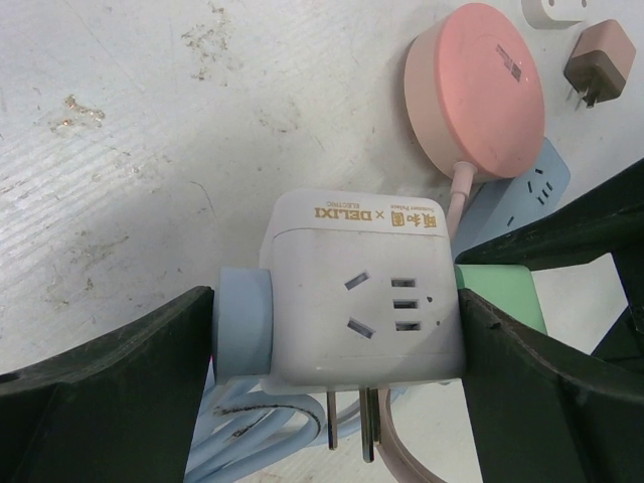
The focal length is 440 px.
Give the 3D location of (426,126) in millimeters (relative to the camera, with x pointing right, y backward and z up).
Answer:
(57, -237, 63)

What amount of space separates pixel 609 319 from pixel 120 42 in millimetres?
417

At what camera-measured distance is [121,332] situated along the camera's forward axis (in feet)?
0.346

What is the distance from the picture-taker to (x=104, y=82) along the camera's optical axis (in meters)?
0.197

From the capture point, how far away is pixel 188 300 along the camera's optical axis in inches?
5.21

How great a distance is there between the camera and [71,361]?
89 mm

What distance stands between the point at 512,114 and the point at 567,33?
13.0 centimetres

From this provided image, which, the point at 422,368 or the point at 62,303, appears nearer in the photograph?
the point at 422,368

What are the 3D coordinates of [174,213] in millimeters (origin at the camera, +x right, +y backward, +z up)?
(-70, -213, 13)

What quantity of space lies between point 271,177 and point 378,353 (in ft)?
0.453

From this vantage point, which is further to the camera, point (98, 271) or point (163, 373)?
point (98, 271)

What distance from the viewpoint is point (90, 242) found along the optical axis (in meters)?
0.199

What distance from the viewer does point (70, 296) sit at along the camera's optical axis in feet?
0.646

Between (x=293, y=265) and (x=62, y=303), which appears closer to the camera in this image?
(x=293, y=265)

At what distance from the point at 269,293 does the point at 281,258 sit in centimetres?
1.0

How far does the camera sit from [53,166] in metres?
0.191

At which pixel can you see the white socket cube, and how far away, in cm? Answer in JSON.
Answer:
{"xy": [359, 292], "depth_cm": 12.1}

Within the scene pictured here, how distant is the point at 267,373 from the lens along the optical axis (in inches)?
4.74
